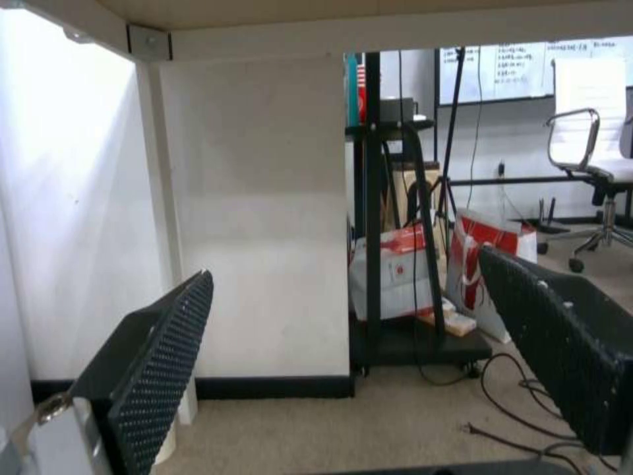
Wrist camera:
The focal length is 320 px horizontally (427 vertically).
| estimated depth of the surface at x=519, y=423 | 788 mm |
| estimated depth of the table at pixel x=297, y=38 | 651 mm |
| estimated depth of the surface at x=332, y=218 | 834 mm |
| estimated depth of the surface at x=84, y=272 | 884 mm |
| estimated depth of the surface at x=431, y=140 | 2663 mm |
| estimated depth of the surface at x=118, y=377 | 72 mm |
